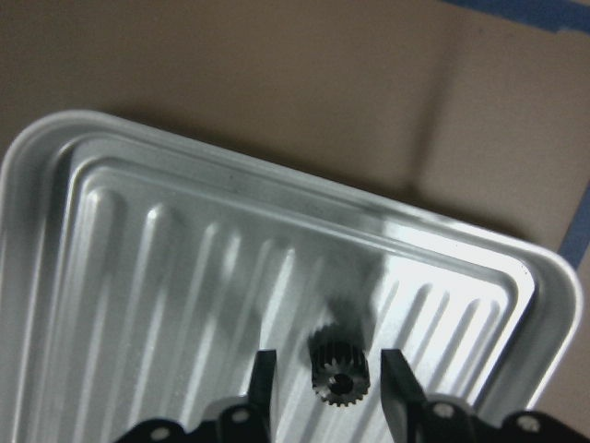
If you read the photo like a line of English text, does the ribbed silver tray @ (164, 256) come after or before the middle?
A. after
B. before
B
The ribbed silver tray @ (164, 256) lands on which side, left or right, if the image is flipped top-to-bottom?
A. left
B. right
A
